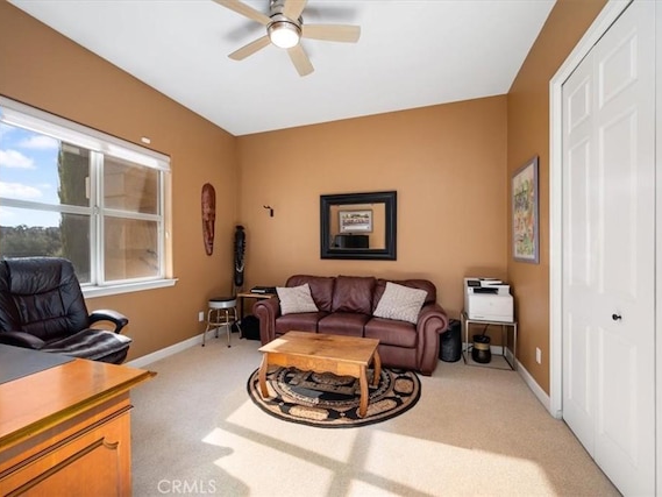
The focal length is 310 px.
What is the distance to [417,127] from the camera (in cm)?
392

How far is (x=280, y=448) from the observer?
1.89m

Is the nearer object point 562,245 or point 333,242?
point 562,245

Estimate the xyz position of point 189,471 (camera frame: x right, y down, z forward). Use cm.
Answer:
(-79, 124, 167)

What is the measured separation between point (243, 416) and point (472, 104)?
405cm

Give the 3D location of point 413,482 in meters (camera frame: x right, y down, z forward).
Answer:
(0.44, 1.25, 1.64)

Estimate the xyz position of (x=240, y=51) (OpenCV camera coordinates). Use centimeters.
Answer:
(-71, -153, 235)

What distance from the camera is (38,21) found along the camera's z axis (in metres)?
2.31

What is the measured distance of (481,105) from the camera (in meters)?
3.67

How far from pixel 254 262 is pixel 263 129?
2015mm

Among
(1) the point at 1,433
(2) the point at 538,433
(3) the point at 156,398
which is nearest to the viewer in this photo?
(1) the point at 1,433

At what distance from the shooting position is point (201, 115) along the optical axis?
404 cm

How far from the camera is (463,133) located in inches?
147

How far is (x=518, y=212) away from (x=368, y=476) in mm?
2708

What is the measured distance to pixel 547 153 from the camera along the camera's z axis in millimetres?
2405

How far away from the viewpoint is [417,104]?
12.5 feet

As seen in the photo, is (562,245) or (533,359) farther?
(533,359)

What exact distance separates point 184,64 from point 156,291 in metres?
2.37

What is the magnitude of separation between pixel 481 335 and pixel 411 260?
1164 millimetres

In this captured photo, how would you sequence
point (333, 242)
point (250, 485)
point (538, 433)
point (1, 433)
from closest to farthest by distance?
1. point (1, 433)
2. point (250, 485)
3. point (538, 433)
4. point (333, 242)

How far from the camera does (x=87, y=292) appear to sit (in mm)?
2650

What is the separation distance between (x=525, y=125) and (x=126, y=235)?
13.7 ft

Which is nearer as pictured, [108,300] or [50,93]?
[50,93]
